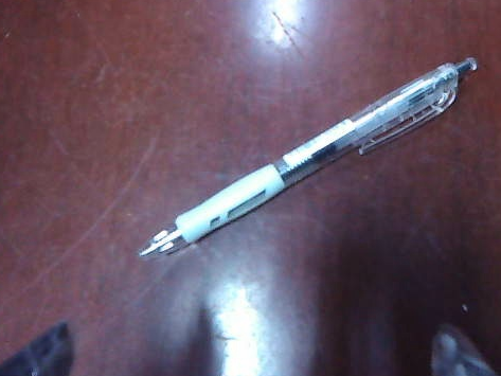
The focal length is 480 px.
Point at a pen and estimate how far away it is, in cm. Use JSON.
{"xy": [408, 107], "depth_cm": 18.3}
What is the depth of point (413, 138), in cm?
18.4
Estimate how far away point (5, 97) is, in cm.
19.9
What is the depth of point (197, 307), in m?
0.170
